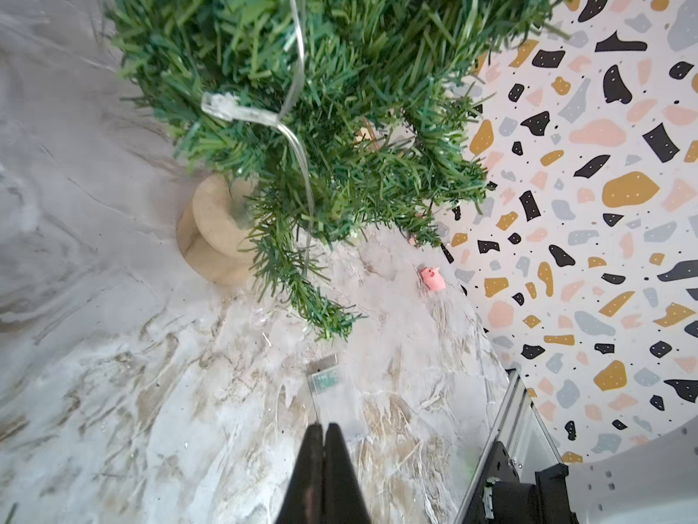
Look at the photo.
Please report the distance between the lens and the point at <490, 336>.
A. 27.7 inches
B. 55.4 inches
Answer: A
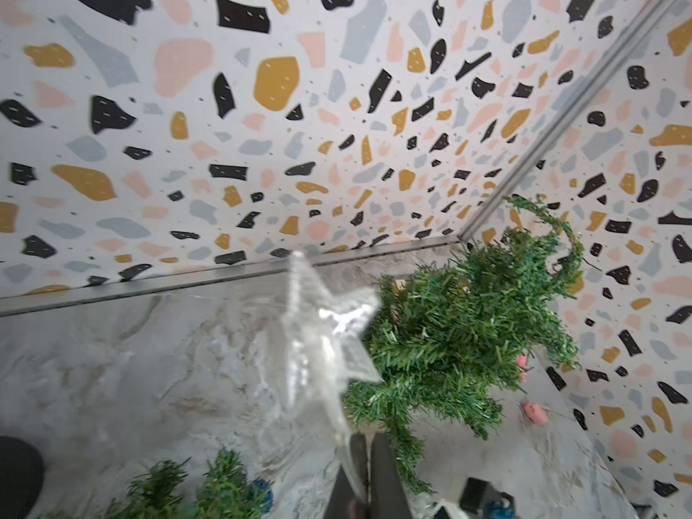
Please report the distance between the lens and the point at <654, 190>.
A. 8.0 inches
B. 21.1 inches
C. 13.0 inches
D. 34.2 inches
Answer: B
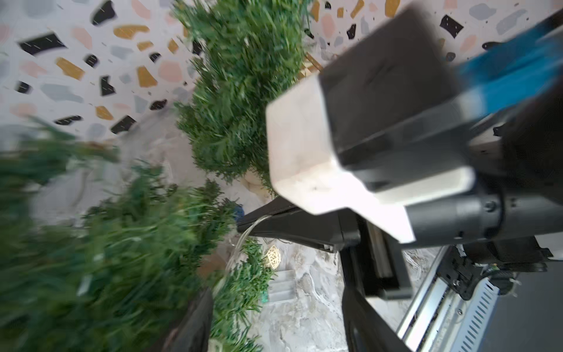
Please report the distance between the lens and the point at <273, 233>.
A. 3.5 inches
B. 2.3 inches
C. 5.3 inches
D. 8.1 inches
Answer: C
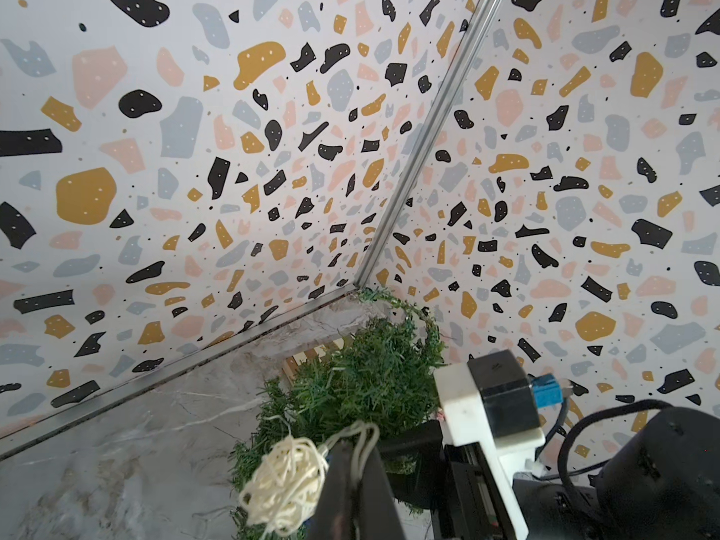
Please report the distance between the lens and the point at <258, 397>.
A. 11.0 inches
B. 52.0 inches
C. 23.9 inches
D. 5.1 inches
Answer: C
